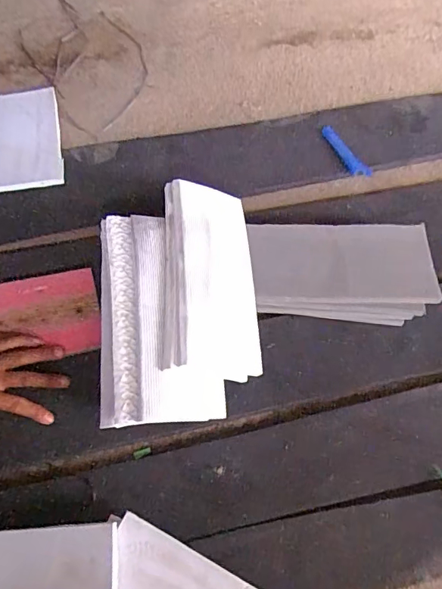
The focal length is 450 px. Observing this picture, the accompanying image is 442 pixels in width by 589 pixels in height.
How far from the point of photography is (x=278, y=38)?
990 millimetres

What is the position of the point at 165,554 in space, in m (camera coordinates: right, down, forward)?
(-0.064, 0.300, 0.524)

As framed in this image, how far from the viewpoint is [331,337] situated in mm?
681

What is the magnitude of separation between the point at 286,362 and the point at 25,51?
31.12 inches

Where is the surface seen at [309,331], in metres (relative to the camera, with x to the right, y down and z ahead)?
(0.134, 0.056, 0.683)

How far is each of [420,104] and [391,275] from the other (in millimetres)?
418

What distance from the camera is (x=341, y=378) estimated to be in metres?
0.66

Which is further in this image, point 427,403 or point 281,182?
point 281,182

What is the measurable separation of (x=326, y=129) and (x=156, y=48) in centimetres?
40.7

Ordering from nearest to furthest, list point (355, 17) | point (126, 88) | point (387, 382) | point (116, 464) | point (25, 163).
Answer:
point (116, 464)
point (387, 382)
point (25, 163)
point (126, 88)
point (355, 17)

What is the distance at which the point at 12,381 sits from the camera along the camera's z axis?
1.943 feet

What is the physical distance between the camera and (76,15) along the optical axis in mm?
967

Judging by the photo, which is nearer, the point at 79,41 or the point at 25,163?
the point at 25,163

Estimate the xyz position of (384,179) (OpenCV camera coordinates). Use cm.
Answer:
(29.5, -20.6, 81.7)

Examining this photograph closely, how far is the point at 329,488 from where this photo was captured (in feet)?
1.94

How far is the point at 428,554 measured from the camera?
1.871 ft

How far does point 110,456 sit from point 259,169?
1.786ft

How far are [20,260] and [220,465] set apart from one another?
433 millimetres

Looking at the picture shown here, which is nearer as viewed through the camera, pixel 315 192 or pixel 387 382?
pixel 387 382

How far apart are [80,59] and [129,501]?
0.82 meters

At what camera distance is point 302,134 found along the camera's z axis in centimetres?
85.9

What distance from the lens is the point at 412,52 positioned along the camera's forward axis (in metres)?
0.99

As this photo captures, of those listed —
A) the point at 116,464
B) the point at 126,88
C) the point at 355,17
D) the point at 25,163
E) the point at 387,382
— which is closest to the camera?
the point at 116,464
